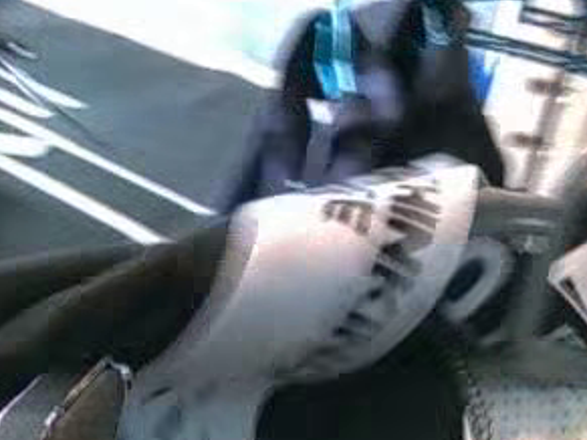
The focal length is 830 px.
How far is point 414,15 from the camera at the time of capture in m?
0.811

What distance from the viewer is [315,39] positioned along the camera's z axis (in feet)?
2.389

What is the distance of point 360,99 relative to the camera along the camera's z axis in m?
0.691

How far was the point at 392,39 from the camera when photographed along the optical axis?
0.783 meters

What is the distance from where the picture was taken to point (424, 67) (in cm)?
75.2

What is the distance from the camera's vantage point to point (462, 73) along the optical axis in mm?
743

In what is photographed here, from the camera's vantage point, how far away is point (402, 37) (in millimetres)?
792

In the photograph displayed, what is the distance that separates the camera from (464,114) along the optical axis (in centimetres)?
72.7

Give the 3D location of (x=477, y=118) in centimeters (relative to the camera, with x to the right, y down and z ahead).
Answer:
(16.2, -9.0, 73.1)

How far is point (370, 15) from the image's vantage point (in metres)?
0.758
